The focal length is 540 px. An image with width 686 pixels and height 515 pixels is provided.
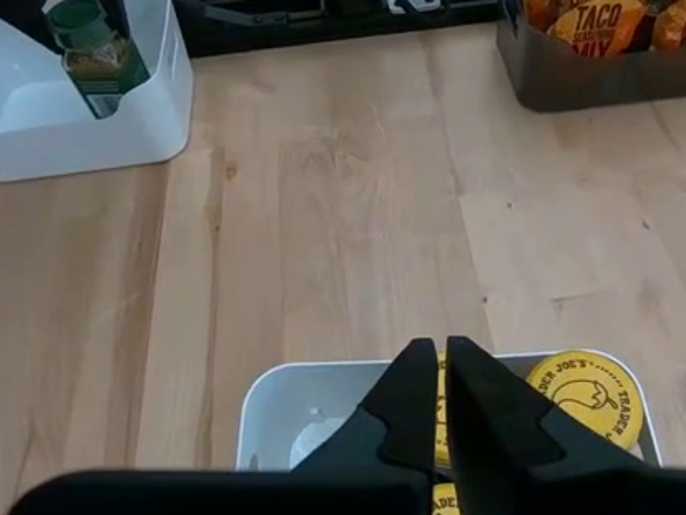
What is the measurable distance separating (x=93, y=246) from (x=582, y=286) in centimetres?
36.9

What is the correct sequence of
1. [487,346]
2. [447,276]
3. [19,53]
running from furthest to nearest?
[19,53], [447,276], [487,346]

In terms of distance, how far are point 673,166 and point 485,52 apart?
0.202 meters

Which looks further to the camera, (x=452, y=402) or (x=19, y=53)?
(x=19, y=53)

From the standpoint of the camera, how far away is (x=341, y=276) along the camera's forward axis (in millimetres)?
395

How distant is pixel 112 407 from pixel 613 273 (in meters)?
0.354

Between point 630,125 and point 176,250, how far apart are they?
0.384 metres

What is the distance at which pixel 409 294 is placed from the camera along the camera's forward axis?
379mm

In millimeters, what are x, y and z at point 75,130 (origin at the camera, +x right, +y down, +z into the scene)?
(-206, -98, 436)

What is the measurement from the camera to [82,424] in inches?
14.16

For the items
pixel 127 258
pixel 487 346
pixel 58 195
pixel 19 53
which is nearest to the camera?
pixel 487 346

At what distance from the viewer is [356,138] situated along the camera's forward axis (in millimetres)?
465

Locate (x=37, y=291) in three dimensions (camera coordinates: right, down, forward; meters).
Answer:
(-0.227, 0.026, 0.420)

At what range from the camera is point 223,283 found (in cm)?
40.4

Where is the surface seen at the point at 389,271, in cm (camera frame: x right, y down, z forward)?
(3.5, 1.0, 39.1)

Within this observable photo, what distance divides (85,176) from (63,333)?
148mm

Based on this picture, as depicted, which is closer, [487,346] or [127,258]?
[487,346]

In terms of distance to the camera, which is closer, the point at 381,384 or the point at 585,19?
the point at 381,384

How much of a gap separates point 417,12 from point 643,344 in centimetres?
36.9

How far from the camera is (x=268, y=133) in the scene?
1.576 feet

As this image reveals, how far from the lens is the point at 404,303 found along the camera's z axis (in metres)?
0.377

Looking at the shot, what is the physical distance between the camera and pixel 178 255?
0.422 meters

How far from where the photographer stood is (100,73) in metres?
0.407
